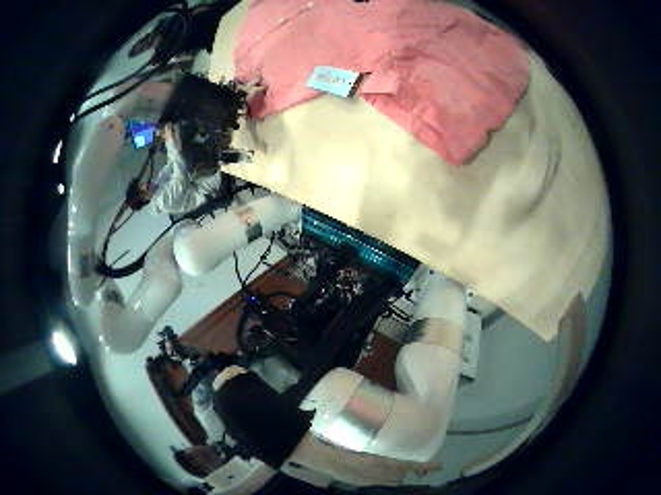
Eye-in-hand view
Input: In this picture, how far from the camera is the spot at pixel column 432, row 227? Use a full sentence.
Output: Seen from the camera, the spot at pixel column 432, row 227 lies at a depth of 20.3 cm.
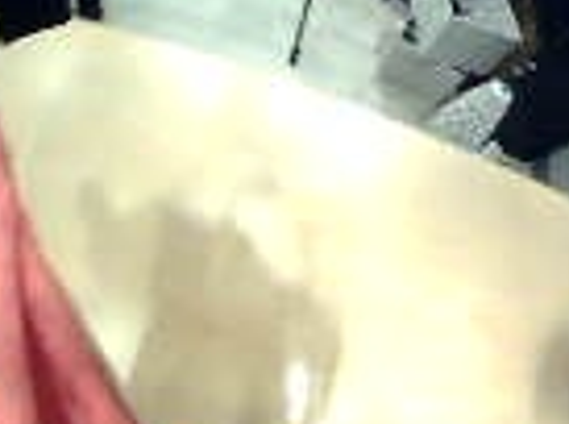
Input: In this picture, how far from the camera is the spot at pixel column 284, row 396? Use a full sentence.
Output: Seen from the camera, the spot at pixel column 284, row 396 lies at a depth of 17.0 cm.
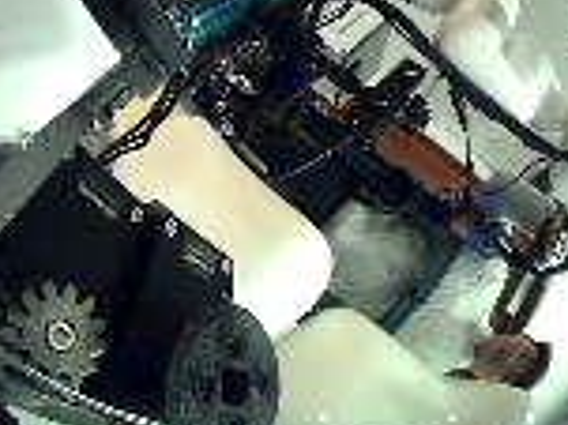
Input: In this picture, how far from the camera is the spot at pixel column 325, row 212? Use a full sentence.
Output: Seen from the camera, the spot at pixel column 325, row 212 lies at a depth of 78.7 cm.
